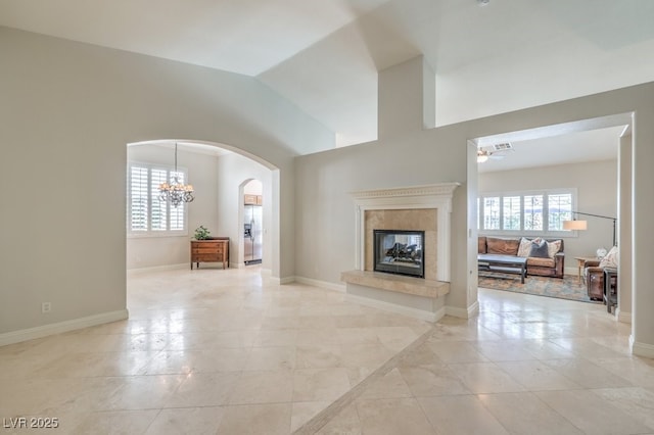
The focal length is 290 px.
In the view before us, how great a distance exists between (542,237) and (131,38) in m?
9.86

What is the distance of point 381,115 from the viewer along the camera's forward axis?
4.82m

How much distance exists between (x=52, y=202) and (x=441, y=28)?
537cm

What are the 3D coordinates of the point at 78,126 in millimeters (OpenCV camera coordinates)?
(-3141, -1155, 3605)

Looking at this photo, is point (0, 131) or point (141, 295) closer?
point (0, 131)

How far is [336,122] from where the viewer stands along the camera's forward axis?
696 cm

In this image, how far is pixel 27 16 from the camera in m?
3.12

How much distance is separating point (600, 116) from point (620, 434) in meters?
2.98

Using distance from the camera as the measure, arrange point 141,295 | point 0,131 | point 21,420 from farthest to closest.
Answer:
point 141,295 > point 0,131 > point 21,420

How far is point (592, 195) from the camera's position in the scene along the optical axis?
7.20 metres

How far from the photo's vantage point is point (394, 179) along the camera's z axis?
4652 millimetres

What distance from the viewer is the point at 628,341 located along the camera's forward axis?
314cm

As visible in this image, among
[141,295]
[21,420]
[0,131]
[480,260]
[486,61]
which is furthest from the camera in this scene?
[480,260]

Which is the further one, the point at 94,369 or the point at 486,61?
the point at 486,61

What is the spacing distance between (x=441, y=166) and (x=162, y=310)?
465 centimetres

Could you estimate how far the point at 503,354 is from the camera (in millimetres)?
2912

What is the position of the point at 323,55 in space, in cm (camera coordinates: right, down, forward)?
(-6, -265, 467)

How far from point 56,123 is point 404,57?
4777mm

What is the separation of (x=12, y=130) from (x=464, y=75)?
20.0ft

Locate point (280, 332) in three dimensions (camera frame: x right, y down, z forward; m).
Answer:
(-0.56, 1.38, 3.44)

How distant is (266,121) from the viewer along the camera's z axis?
18.9 ft

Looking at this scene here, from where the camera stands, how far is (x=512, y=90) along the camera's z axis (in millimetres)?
5000

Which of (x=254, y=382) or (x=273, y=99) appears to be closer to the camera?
(x=254, y=382)
